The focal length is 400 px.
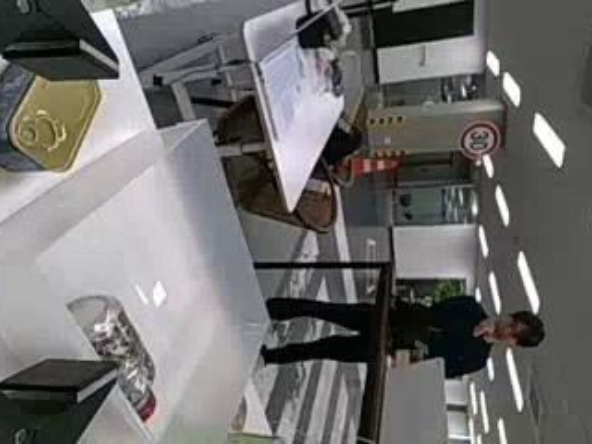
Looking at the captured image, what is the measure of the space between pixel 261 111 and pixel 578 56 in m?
4.35

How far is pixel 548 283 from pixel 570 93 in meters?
2.46

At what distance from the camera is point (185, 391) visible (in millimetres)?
548

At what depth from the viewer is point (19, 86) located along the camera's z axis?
31.0 cm

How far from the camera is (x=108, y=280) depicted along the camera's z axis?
435 mm

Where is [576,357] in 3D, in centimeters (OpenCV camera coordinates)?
(317.0, 154.1, 438.6)

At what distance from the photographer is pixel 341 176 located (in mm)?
2226

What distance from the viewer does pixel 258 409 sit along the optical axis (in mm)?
793

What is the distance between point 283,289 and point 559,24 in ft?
14.24

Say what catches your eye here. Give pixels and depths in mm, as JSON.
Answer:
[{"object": "bottle", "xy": [113, 339], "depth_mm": 347}, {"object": "bin", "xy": [206, 198], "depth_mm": 532}]

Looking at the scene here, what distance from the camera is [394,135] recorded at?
25.609 feet

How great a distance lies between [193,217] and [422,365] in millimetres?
1255

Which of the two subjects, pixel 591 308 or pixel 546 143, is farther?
pixel 546 143

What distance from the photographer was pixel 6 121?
29.2 cm

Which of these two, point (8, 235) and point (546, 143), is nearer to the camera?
point (8, 235)

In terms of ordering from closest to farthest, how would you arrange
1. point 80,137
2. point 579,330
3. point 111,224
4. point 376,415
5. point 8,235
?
point 8,235, point 80,137, point 111,224, point 376,415, point 579,330

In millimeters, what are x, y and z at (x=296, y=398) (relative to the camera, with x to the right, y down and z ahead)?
(11, 1612, 3643)

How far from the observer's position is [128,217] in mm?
466
